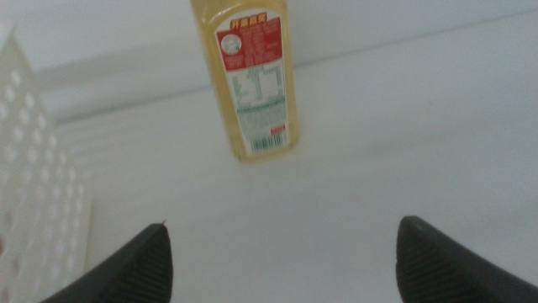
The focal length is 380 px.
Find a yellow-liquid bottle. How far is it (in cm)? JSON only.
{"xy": [244, 30], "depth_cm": 23.5}
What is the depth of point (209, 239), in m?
0.284
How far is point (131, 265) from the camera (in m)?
0.091
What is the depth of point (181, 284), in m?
0.261
